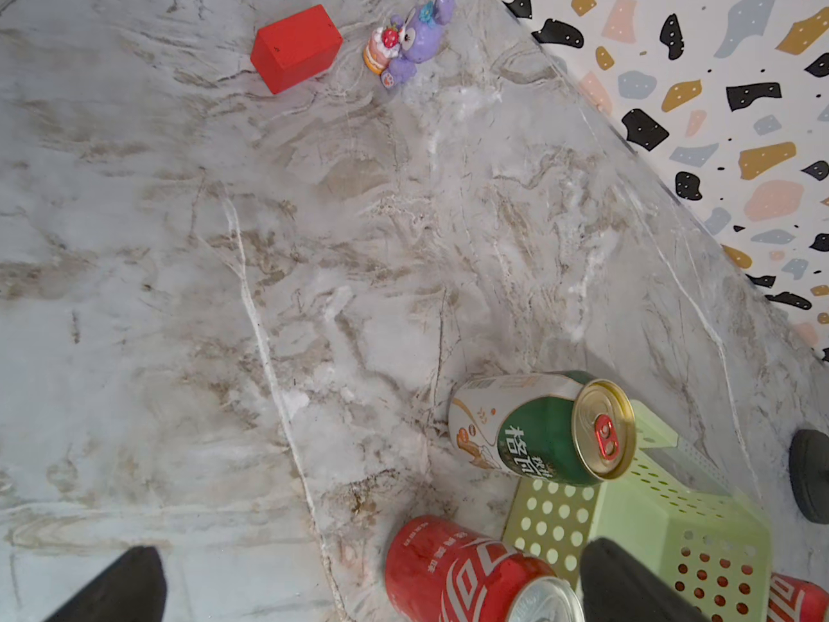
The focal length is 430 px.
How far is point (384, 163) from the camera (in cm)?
34.4
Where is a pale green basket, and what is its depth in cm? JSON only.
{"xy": [697, 532], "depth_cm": 38.7}
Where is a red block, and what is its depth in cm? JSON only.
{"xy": [298, 42], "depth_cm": 29.3}
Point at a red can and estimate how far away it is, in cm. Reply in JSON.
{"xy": [483, 596], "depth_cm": 21.2}
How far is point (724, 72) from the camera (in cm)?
41.9
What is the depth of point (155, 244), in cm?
26.2
